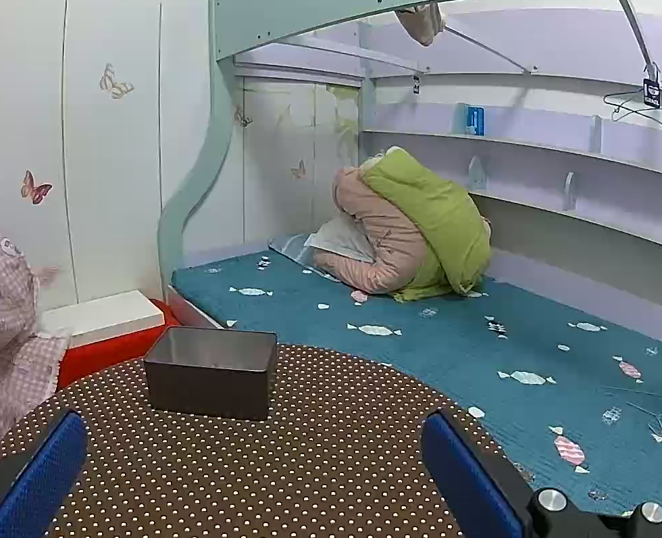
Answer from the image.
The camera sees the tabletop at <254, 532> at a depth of 0.298 meters.
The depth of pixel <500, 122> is 1.668 meters.
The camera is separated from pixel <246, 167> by 1.843 meters.
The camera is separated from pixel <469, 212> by 1.583 meters.
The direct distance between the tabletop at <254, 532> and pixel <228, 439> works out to 0.129 meters.
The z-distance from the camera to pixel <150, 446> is 0.382 meters.
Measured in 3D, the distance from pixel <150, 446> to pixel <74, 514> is 0.120 meters.
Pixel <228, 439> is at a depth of 0.410 meters.
